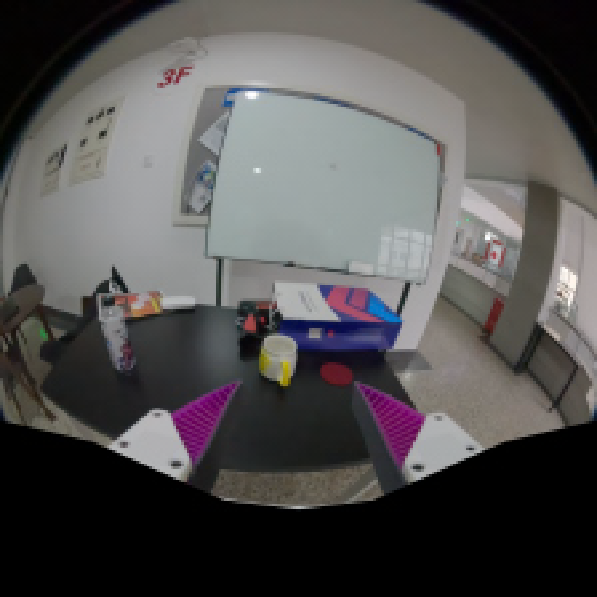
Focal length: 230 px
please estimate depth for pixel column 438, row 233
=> 5.1 ft, roughly.
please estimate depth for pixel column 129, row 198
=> 4.0 ft, roughly.
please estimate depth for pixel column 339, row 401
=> 1.7 ft, roughly.
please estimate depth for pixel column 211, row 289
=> 5.1 ft, roughly.
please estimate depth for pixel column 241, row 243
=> 3.4 ft, roughly.
